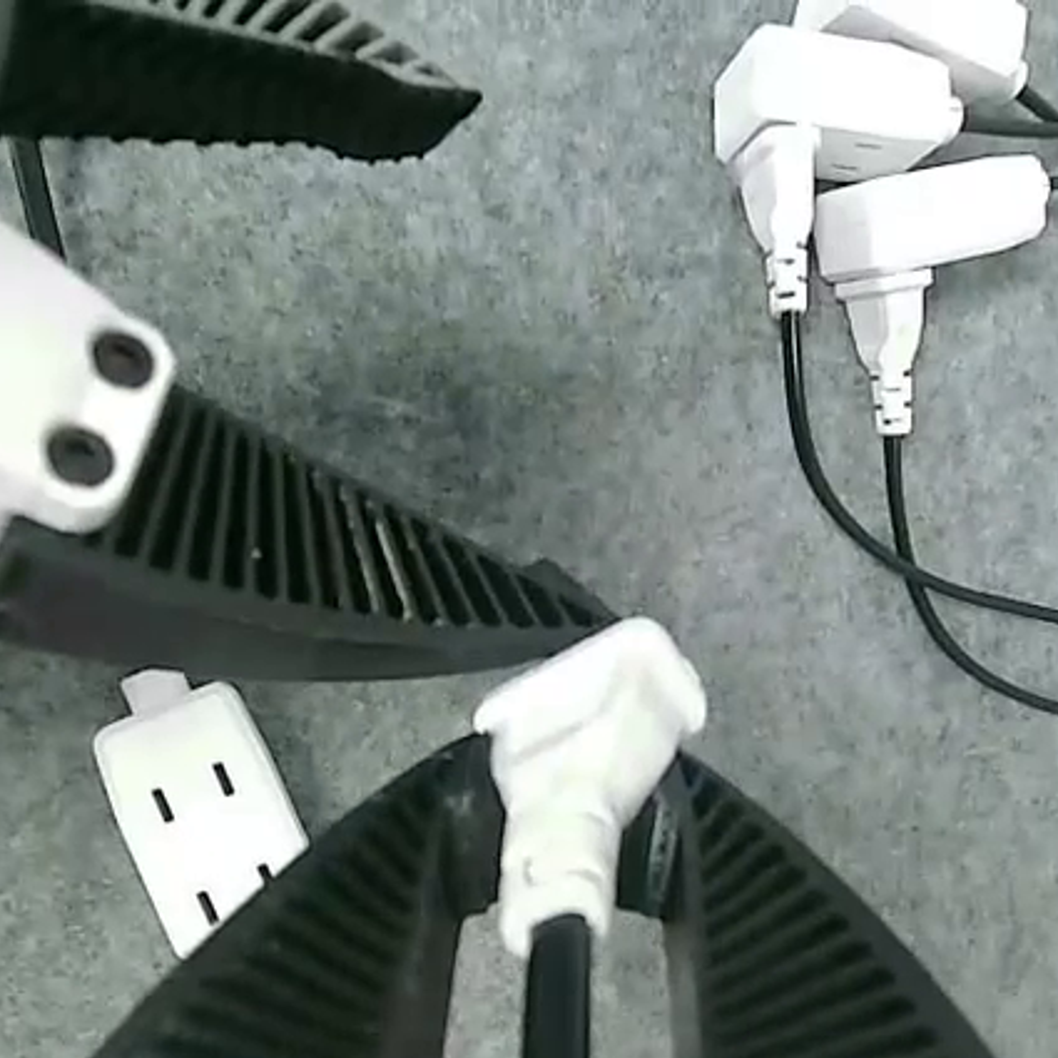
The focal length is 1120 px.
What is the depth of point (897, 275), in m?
0.282
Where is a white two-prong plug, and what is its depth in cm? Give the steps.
Position in the image: (578, 733)
Opposite edges: (581, 644), (613, 906)
Span in pixels = sqrt((613 - 581)**2 + (906 - 644)**2) = 264 px
Physical span ~ 2.8 cm
Depth = focal length * physical span / span in pixels = 1120 * 2.8 / 264 = 11.9 cm
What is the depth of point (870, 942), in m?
0.098
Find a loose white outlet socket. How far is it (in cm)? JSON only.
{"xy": [197, 812], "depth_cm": 22.9}
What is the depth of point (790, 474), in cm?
29.0
